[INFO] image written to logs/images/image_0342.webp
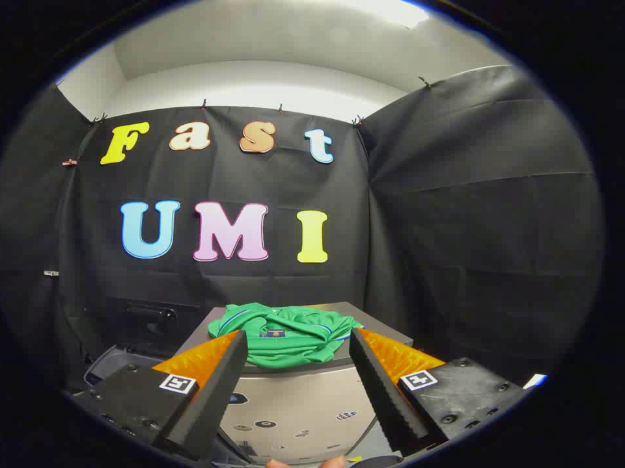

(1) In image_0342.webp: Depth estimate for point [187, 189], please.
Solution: 89.7cm
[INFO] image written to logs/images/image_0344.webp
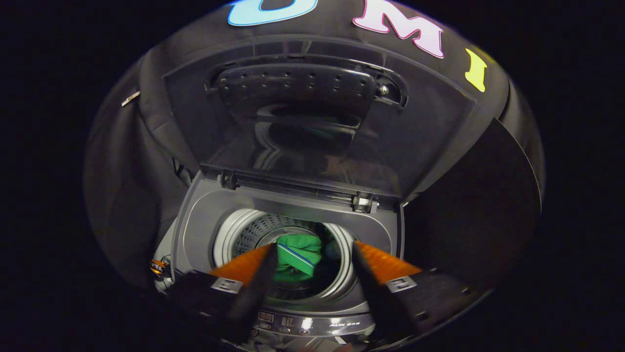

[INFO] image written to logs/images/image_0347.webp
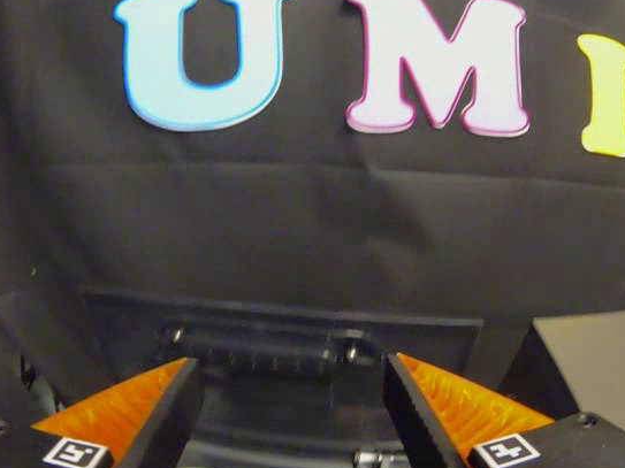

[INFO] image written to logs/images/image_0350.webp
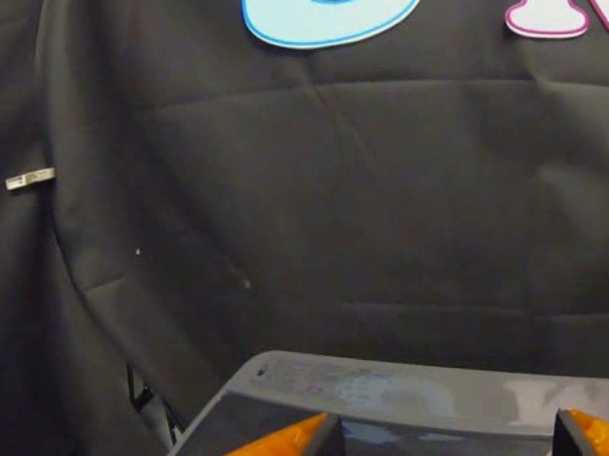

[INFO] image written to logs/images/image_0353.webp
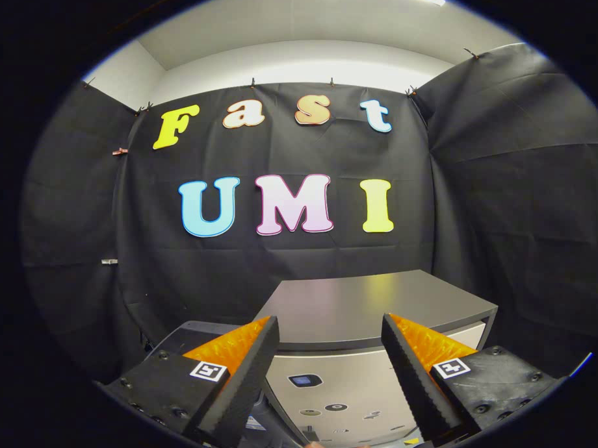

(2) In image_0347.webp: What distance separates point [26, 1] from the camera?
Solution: 47.3cm
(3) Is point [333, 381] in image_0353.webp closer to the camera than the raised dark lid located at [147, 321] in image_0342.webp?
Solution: yes
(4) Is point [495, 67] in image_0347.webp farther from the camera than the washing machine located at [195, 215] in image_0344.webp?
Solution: yes
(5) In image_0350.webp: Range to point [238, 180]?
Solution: 69.8cm
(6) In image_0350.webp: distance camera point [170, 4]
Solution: 64.8cm
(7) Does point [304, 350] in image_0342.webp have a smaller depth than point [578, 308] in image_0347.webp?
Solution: yes
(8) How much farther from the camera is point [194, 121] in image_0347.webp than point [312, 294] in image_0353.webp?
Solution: 17.9cm
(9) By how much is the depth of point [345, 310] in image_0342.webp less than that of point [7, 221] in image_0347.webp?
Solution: 12.3cm
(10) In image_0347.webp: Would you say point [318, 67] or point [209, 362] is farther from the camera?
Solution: point [318, 67]
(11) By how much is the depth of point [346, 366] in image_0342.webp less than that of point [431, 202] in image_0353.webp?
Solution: 62.7cm
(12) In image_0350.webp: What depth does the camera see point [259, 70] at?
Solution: 63.1cm
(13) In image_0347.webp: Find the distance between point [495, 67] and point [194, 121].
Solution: 55.9cm
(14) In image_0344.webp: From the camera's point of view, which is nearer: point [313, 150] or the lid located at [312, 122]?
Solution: the lid located at [312, 122]
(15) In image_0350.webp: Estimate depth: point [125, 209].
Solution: 82.3cm
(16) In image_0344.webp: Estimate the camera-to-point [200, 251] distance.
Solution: 19.6cm
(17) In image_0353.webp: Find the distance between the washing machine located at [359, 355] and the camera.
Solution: 23.0cm
